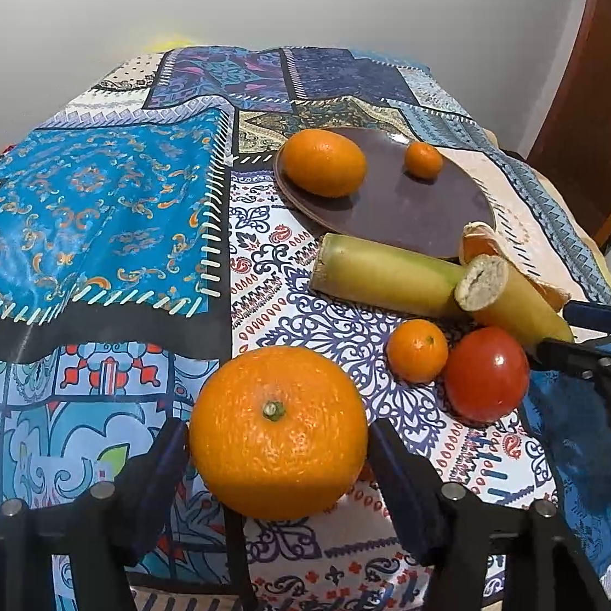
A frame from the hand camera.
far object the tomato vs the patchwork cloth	The patchwork cloth.
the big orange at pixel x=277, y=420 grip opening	5.9 cm.
